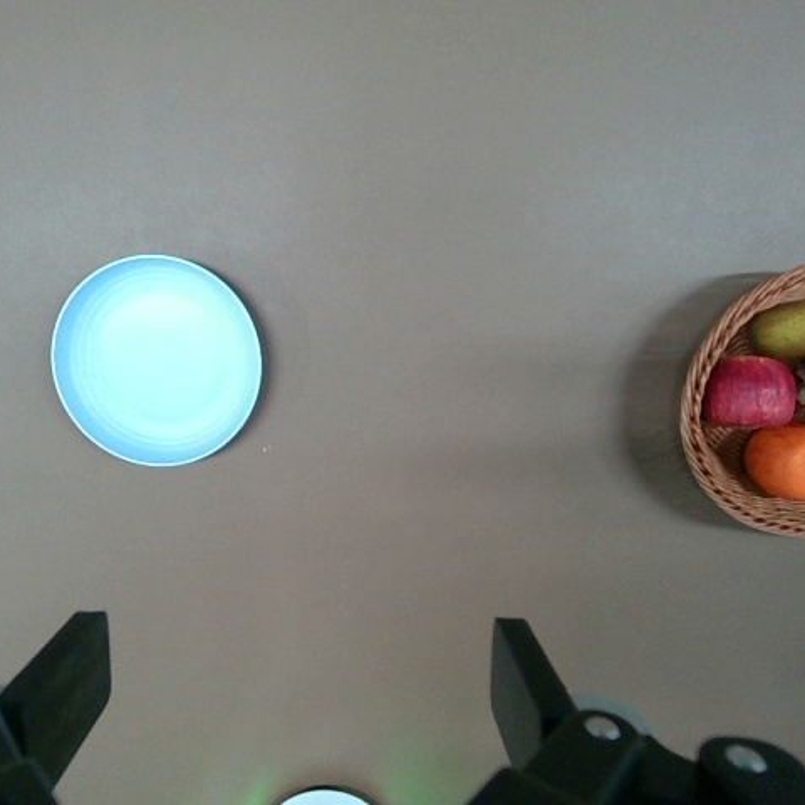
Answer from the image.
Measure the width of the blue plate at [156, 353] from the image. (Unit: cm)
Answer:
20
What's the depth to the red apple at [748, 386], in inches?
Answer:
21
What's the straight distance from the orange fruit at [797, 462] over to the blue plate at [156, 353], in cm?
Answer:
59
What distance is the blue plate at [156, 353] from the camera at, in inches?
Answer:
25
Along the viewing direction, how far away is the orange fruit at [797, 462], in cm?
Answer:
56
